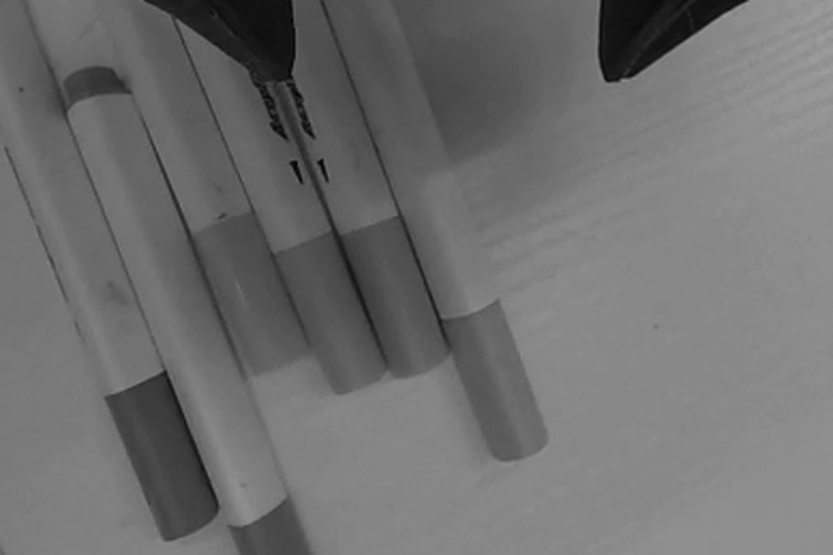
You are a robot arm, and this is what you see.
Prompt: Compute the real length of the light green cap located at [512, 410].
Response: 1.2 inches

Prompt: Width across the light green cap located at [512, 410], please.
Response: 0.5 inches

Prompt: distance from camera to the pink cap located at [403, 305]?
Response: 6.4 inches

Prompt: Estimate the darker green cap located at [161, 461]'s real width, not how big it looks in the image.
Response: 0.4 inches

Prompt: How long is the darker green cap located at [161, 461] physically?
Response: 1.2 inches

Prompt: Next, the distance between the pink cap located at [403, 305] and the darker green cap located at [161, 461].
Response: 2.1 inches

